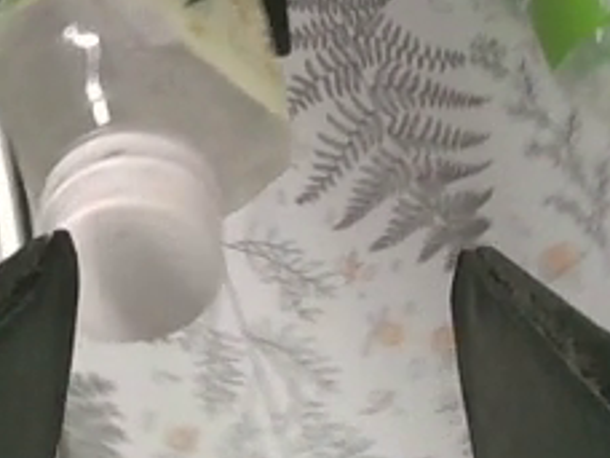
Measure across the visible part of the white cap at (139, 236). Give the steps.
Actual span ~ 3.4 cm
Edge pixels: (98, 138), (178, 328)
Apparent span = sqrt((178 - 98)**2 + (328 - 138)**2) = 206 px
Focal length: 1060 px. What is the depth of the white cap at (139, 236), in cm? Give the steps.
Distance from the camera = focal length * actual span / apparent span = 1060 * 3.4 / 206 = 17.5 cm
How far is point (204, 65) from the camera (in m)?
0.20
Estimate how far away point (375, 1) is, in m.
0.49
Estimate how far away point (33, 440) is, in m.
0.12
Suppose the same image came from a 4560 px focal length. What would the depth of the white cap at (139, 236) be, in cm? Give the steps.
Distance from the camera = focal length * actual span / apparent span = 4560 * 3.4 / 206 = 75.3 cm
